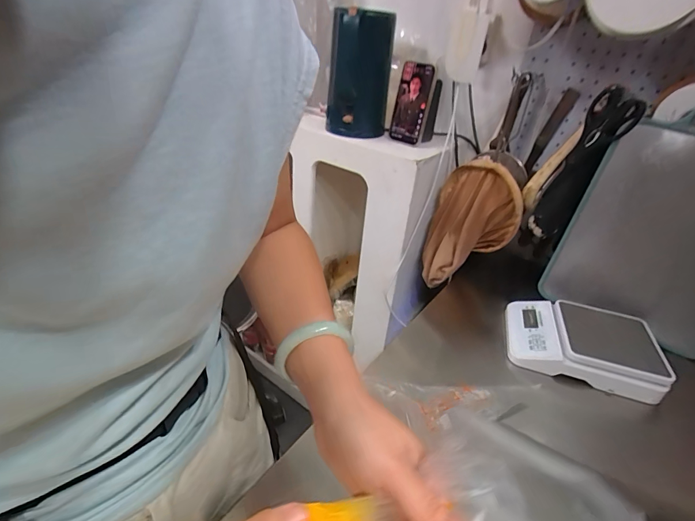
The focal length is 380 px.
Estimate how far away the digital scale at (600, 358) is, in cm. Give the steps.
Edges: (504, 323), (673, 370)
Physical size across the line of sight ~ 29.3 cm
Size in the image = sqrt((673 - 504)**2 + (370 - 323)**2) = 175 px
Depth = focal length * physical size / size in the image = 380 * 29.3 / 175 = 63.6 cm
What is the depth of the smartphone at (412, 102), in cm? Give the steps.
Edges: (420, 62), (403, 142)
Physical size across the line of sight ~ 17.5 cm
Size in the image = sqrt((420 - 403)**2 + (142 - 62)**2) = 82 px
Depth = focal length * physical size / size in the image = 380 * 17.5 / 82 = 81.1 cm
